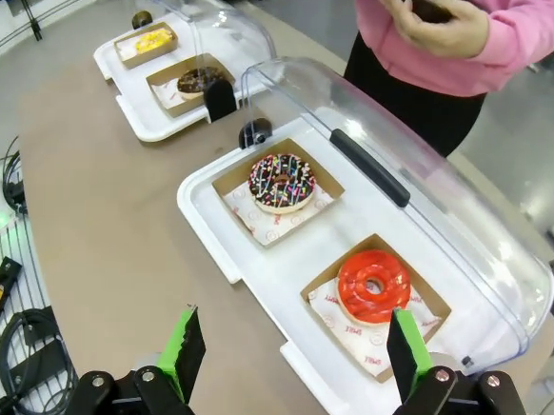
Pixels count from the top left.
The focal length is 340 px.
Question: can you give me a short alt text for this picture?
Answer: a robot gripper faces donuts in cardboard boxes on white trays with clear lids, while someone in a pink top stands nearby.

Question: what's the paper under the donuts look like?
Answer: it's white with small red printing on it.

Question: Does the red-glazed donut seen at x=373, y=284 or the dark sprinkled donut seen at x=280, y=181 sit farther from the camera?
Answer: The dark sprinkled donut.

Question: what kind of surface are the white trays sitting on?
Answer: a plain tan tabletop

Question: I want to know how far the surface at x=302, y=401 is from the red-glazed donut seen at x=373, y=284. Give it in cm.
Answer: 16.8 centimeters.

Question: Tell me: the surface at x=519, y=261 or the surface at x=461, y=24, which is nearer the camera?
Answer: The surface at x=519, y=261.

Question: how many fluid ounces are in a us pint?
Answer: there are 16 us fluid ounces in a us pint.

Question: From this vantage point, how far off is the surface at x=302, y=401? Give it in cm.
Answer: 35.8 centimeters.

